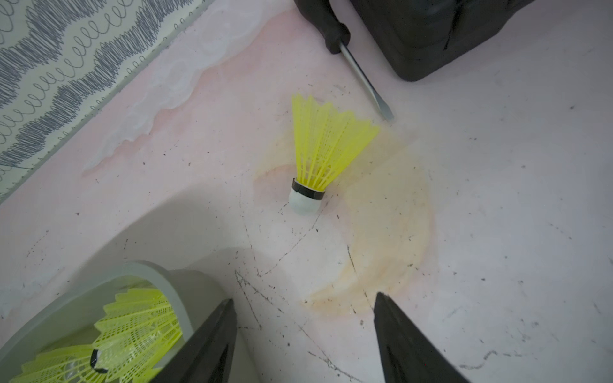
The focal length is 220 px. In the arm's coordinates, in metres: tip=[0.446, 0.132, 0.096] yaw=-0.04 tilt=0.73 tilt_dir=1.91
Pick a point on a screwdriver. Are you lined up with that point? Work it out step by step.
Screwdriver: at (322, 15)
Spot straight below the gripper: (336, 278)
Gap right in the picture ≈ -0.001 m
Gap up in the picture ≈ 0.199 m
Picture right, in the arm's axes = (cos(yaw), sin(yaw)) = (cos(-0.04), sin(-0.04)) = (0.999, -0.040)
Picture up, in the arm's axes = (-sin(yaw), cos(yaw)) = (0.040, 0.999)
Move = gap right × picture right + gap up × picture up = -0.001 × (0.999, -0.040) + 0.199 × (0.040, 0.999) = (0.007, 0.199) m
Goal = tip + move = (0.446, 0.132) + (0.007, 0.199) = (0.453, 0.331) m
Length of the move = √(0.007² + 0.199²) = 0.199 m
Lined up (within 0.02 m)? 0.199 ≥ 0.02, so no
